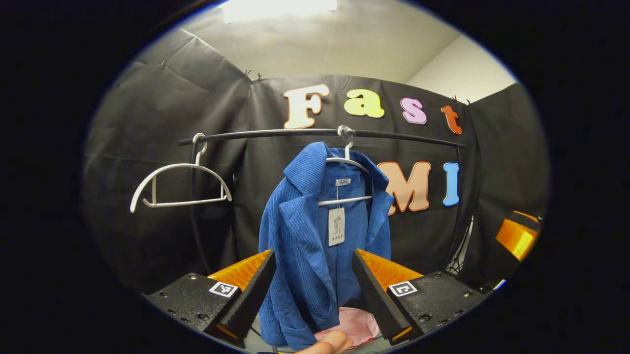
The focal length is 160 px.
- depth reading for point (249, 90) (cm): 74.9
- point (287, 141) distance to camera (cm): 75.1
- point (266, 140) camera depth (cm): 75.3
